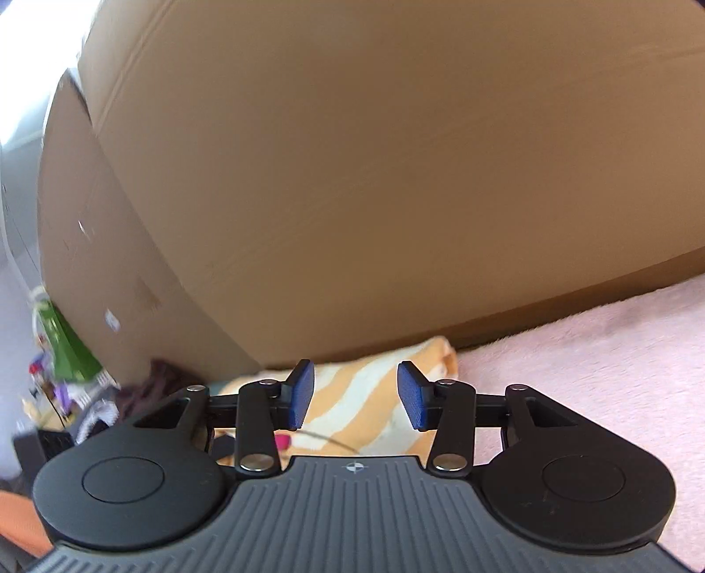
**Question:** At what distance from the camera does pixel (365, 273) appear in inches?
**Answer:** 11.0

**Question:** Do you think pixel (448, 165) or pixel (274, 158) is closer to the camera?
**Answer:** pixel (448, 165)

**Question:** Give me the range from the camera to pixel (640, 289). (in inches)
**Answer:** 7.8

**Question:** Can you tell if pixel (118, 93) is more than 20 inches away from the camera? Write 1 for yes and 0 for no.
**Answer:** 0

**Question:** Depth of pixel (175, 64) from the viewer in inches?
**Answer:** 8.1

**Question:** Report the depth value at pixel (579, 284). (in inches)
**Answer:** 8.7

